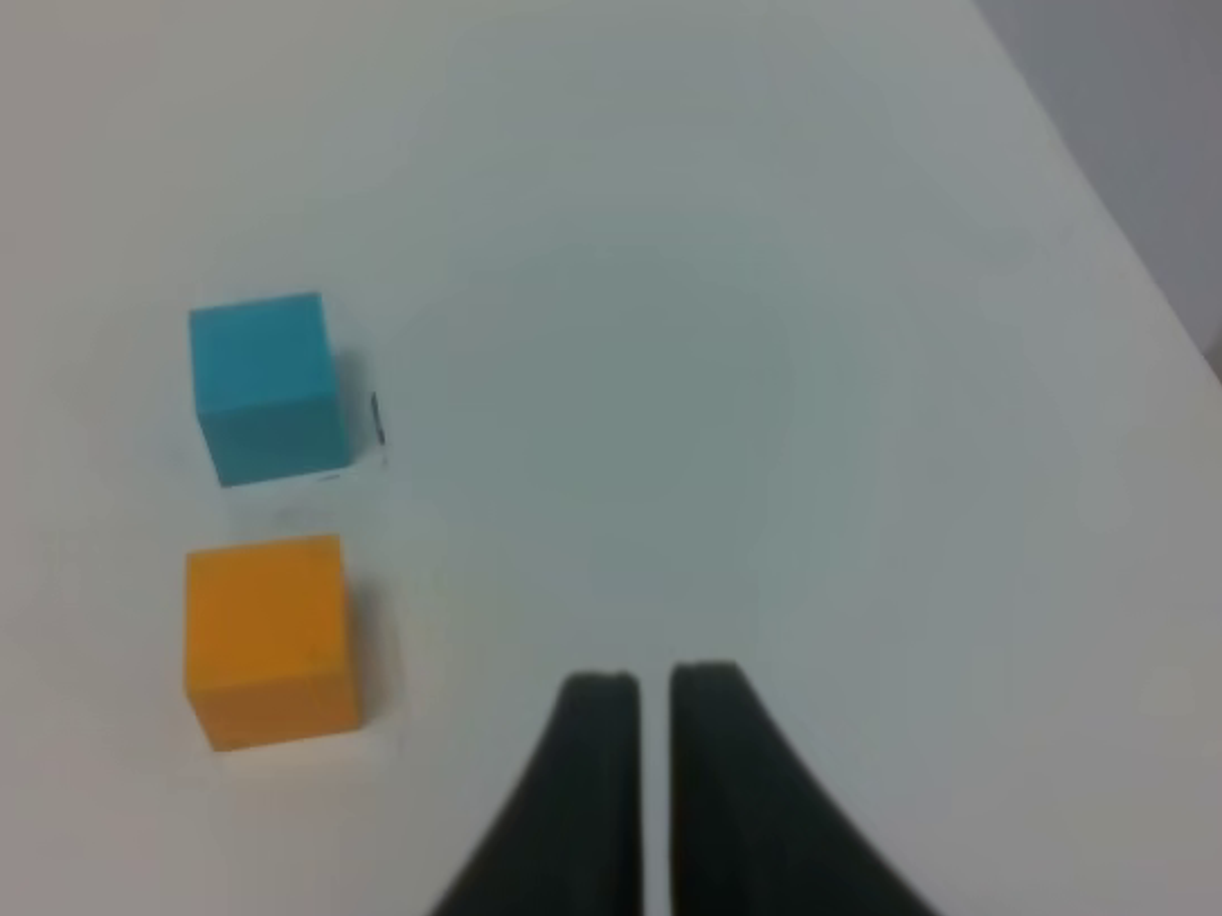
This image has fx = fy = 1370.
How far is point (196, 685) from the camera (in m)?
0.347
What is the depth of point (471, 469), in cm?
43.6
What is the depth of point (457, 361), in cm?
46.4
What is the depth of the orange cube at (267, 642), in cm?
36.3
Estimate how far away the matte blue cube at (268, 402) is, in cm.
42.3
